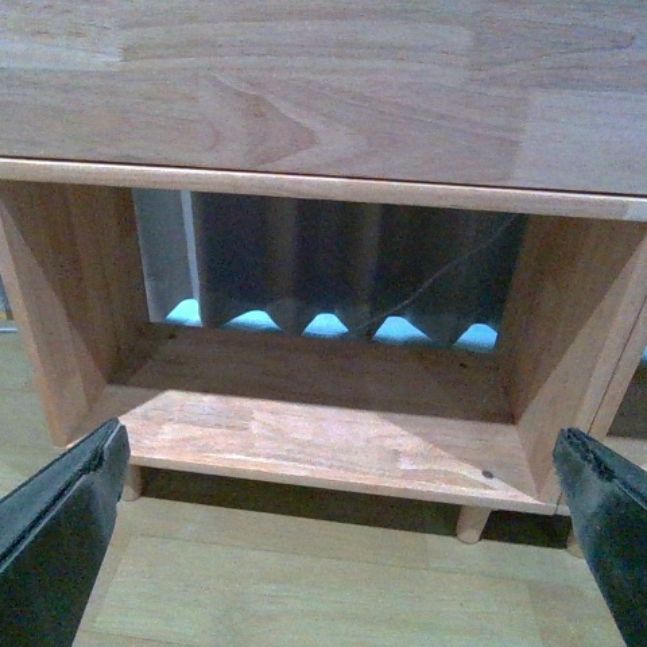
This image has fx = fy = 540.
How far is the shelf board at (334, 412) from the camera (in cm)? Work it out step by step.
Physical size ≈ 53.2 cm
Edge pixels: (109, 385), (517, 434)
Size in the image = √((517 - 109)² + (434 - 385)²) = 411 px
Distance = focal length × physical size / size in the image = 540 × 53.2 / 411 = 69.9 cm
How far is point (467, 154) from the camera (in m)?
0.41
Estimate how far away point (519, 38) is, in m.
0.36
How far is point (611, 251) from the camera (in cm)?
46.3
